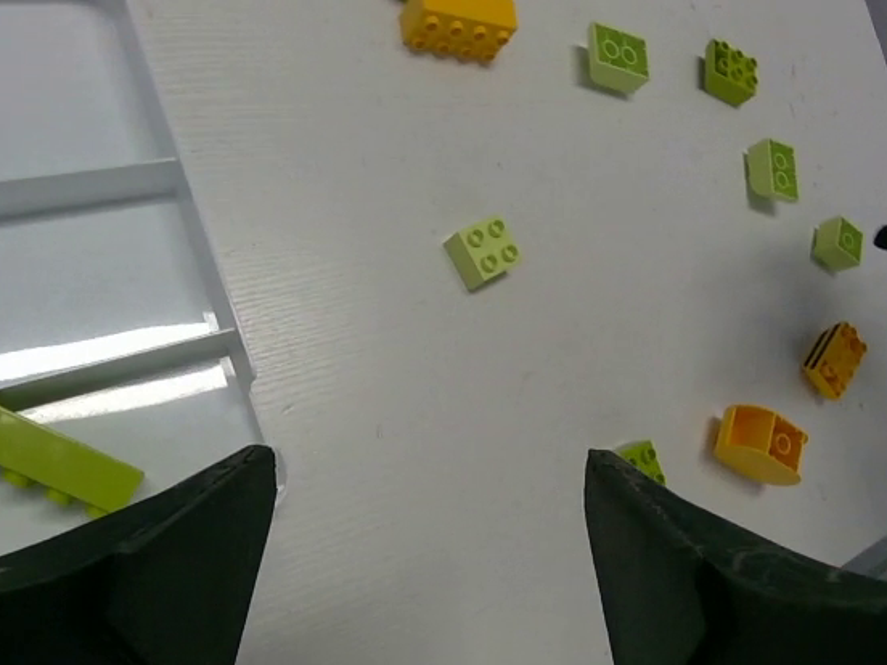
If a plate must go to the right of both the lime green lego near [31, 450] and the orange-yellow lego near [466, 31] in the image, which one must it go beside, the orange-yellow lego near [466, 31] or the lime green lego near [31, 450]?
the orange-yellow lego
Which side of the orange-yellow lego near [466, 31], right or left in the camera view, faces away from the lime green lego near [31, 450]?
right
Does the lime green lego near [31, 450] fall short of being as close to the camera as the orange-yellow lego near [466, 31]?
no
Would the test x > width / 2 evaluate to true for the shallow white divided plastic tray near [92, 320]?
no
